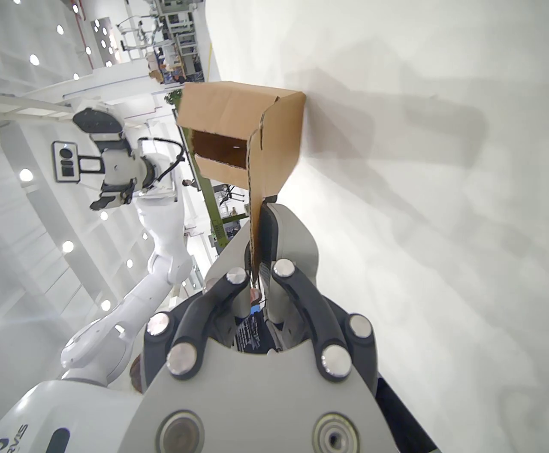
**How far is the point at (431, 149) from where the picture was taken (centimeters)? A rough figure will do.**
10 cm

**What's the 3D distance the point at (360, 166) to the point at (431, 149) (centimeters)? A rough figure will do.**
6 cm

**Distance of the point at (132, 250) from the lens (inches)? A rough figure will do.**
230 in

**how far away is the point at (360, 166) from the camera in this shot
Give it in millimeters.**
155 mm

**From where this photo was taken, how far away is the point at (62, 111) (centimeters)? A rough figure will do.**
392 cm

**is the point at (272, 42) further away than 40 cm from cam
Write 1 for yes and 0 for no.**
0

